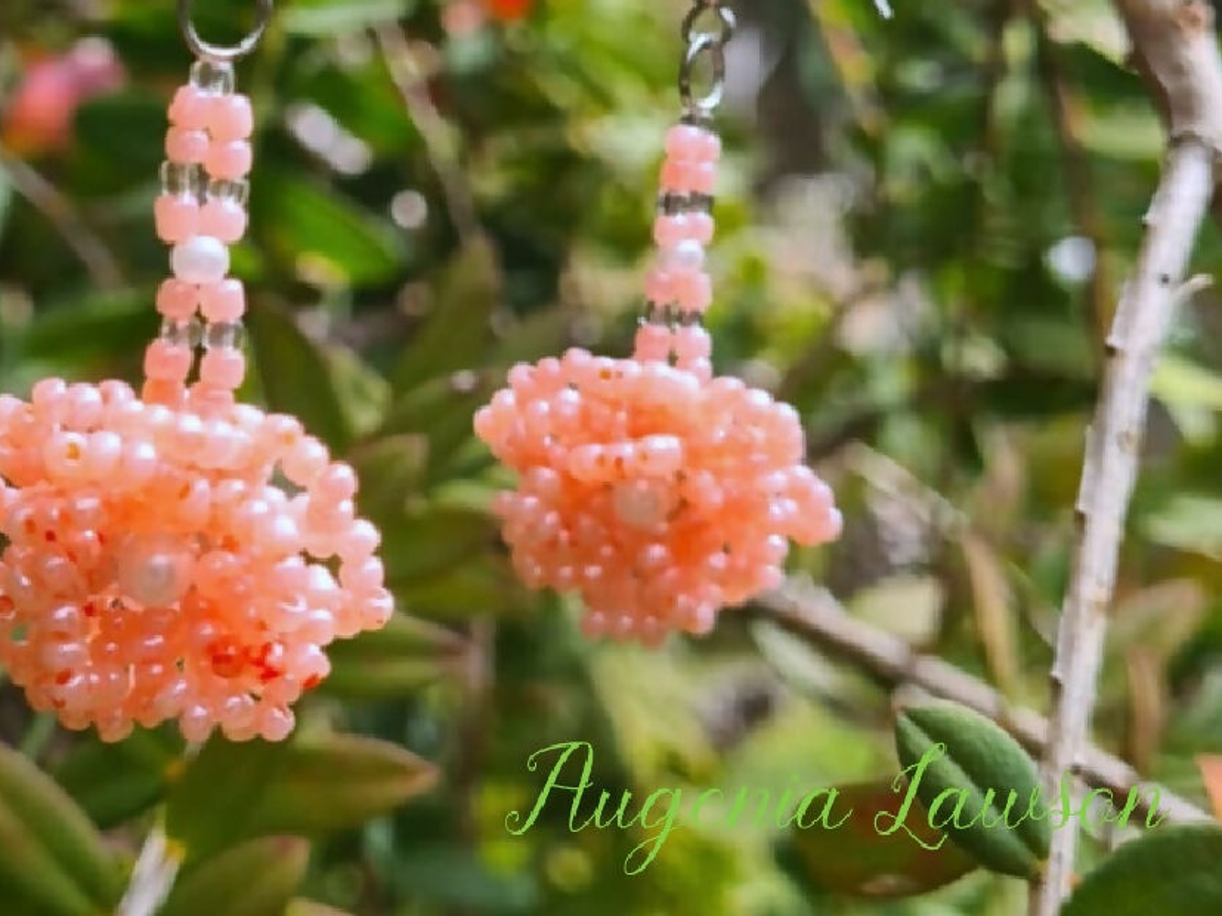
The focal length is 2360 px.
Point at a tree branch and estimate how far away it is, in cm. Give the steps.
Location: (944, 684)
Endpoints: (763, 596), (1206, 822)
Size in pixels = sqrt((1206 - 763)**2 + (822 - 596)**2) = 497 px
Real size ~ 3.8 cm
Distance = focal length * real size / size in pixels = 2360 * 3.8 / 497 = 18.0 cm
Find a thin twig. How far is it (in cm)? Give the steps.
Location: (1113, 479)
Endpoints: (1030, 910), (1184, 142)
Size in pixels = sqrt((1184 - 1030)**2 + (910 - 142)**2) = 783 px
Real size ~ 4.5 cm
Distance = focal length * real size / size in pixels = 2360 * 4.5 / 783 = 13.6 cm
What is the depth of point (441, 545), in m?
0.169
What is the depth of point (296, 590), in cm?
13.6
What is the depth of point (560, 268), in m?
0.240
